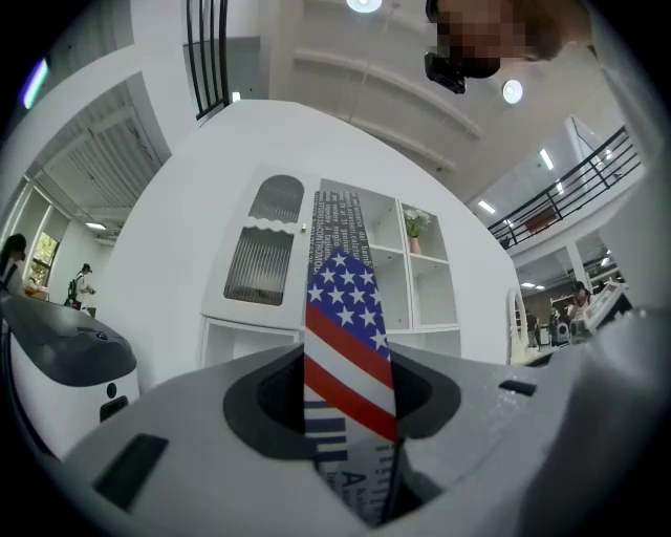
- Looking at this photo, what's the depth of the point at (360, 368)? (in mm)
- 75 mm
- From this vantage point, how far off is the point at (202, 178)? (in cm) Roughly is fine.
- 74 cm
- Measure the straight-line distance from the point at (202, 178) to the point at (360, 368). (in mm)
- 1239 mm
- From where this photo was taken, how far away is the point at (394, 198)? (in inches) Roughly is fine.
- 29 in
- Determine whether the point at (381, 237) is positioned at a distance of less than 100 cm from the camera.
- Yep
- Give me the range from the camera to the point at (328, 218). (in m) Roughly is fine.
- 0.12 m
